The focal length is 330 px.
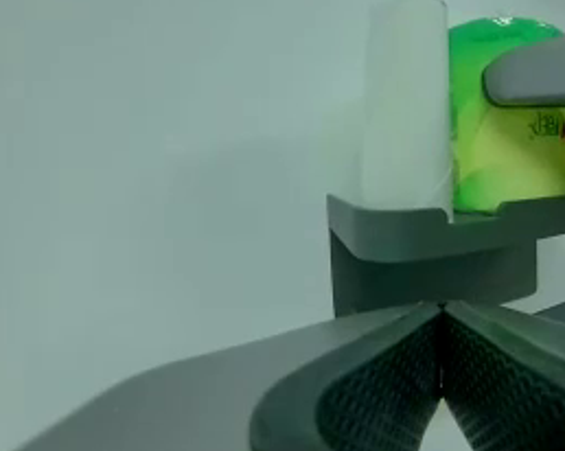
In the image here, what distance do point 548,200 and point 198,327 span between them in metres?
0.22

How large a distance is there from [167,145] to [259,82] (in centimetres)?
6.8

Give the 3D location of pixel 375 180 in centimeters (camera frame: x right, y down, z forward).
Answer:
(3.9, -1.9, 14.0)

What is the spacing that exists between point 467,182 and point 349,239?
63mm

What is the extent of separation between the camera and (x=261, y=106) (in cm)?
20.6

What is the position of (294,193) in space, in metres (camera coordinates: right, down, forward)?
(0.007, -0.019, 0.215)

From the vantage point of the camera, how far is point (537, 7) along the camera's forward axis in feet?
0.61

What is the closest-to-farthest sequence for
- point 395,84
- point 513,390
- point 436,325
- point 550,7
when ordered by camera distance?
point 513,390 < point 436,325 < point 395,84 < point 550,7

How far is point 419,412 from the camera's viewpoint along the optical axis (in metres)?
0.10

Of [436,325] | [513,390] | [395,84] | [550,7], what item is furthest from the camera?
[550,7]

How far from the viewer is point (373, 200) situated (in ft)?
0.47

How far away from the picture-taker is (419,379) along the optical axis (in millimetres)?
96

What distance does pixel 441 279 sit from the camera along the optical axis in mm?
224

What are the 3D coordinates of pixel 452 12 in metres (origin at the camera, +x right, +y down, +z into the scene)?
(0.116, -0.161, 0.191)

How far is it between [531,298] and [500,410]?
0.22m

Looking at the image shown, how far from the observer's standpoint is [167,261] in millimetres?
224

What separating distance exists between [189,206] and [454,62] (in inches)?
6.86

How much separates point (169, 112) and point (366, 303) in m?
0.17

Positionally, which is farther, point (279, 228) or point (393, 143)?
point (279, 228)

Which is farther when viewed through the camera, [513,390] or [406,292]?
[406,292]

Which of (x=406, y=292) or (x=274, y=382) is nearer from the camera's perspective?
(x=274, y=382)

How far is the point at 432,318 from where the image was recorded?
3.80 inches

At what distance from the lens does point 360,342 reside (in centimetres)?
8.6
